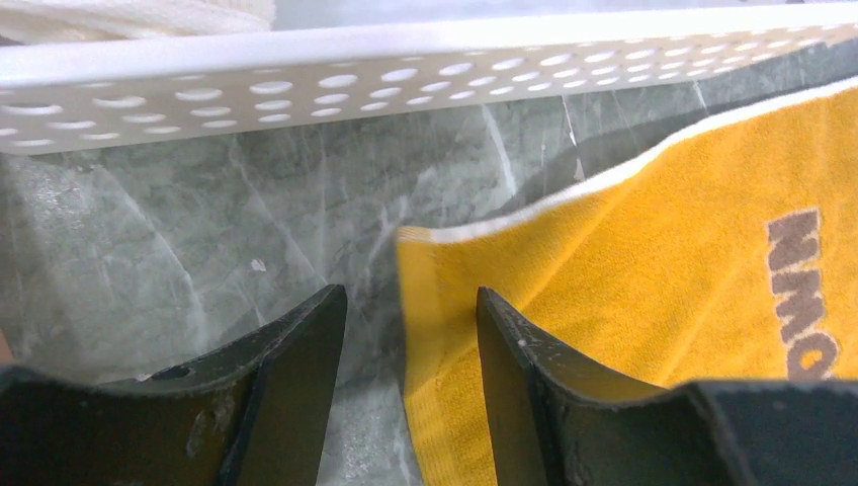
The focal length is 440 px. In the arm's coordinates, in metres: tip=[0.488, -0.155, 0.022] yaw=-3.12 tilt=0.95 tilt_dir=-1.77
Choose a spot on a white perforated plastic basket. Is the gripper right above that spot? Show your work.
White perforated plastic basket: at (126, 91)
Where the gripper would land: (401, 293)
Error right in the picture: about -0.065 m
Error up in the picture: about 0.040 m
Picture right, in the arm's axes = (cos(yaw), sin(yaw)) = (cos(-3.12), sin(-3.12)) = (-1.000, -0.022)
Picture up, in the arm's axes = (-sin(yaw), cos(yaw)) = (0.022, -1.000)
Move = error right * picture right + error up * picture up = -0.065 * (-1.000, -0.022) + 0.040 * (0.022, -1.000) = (0.066, -0.039) m
Target = tip + move = (0.488, -0.155) + (0.066, -0.039) = (0.554, -0.194) m
Distance to move = sqrt(0.066^2 + (-0.039)^2) = 0.077 m
Lined up (within 0.02 m)? 0.077 >= 0.02, so no
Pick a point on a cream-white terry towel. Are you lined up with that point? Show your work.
Cream-white terry towel: at (36, 20)
Where the gripper would land: (401, 293)
Error right in the picture: about -0.087 m
Error up in the picture: about 0.058 m
Picture right, in the arm's axes = (cos(yaw), sin(yaw)) = (cos(-3.12), sin(-3.12)) = (-1.000, -0.022)
Picture up, in the arm's axes = (-sin(yaw), cos(yaw)) = (0.022, -1.000)
Move = error right * picture right + error up * picture up = -0.087 * (-1.000, -0.022) + 0.058 * (0.022, -1.000) = (0.088, -0.056) m
Target = tip + move = (0.488, -0.155) + (0.088, -0.056) = (0.576, -0.211) m
Distance to move = sqrt(0.088^2 + (-0.056)^2) = 0.104 m
Lined up (within 0.02 m)? 0.104 >= 0.02, so no
